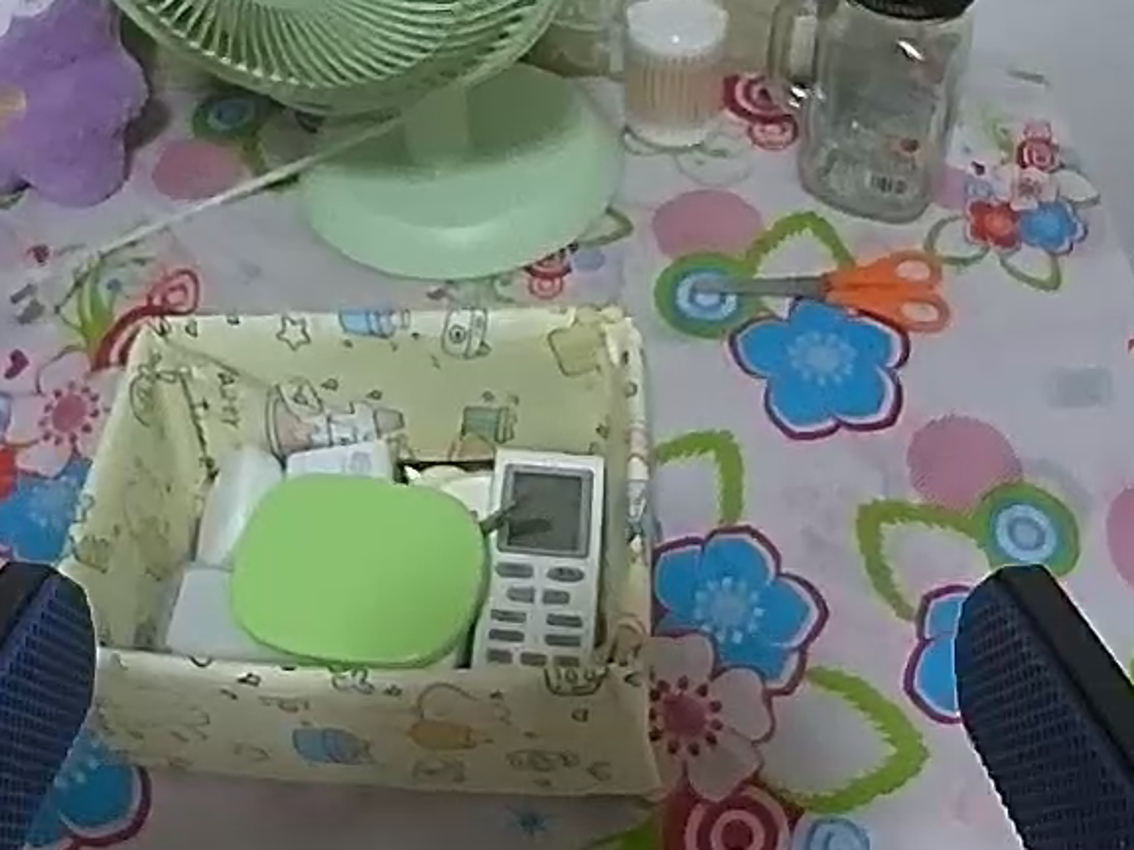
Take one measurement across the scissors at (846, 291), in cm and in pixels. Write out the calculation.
Physical span ≈ 10.4 cm
Edge pixels: (738, 291), (941, 291)
Span in pixels = 941 - 738 = 203 px
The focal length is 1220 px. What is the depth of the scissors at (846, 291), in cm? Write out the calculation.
Depth = focal length × physical span / span in pixels = 1220 × 10.4 / 203 = 62.5 cm
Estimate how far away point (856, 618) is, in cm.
45.6
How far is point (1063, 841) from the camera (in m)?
0.088
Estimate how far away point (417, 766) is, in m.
0.386
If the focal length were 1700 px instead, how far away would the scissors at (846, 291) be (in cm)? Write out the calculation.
Depth = focal length × physical span / span in pixels = 1700 × 10.4 / 203 = 87.1 cm
